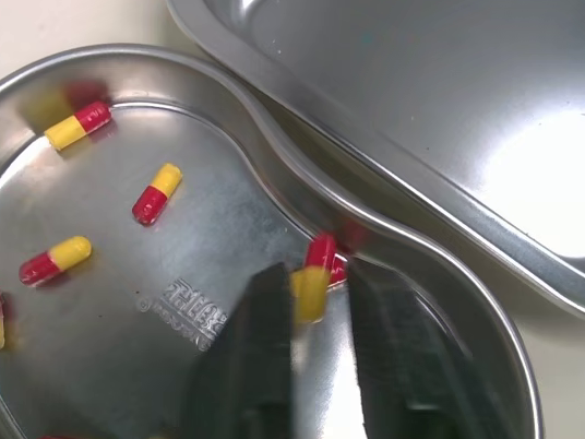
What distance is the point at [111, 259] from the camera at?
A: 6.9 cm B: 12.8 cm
B

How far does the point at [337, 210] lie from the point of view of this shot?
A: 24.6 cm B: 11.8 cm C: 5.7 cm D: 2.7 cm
B

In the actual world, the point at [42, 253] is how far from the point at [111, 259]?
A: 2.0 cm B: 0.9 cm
A

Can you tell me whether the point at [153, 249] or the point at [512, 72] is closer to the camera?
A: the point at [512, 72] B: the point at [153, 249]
B

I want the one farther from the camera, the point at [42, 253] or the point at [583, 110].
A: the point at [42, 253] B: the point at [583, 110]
B

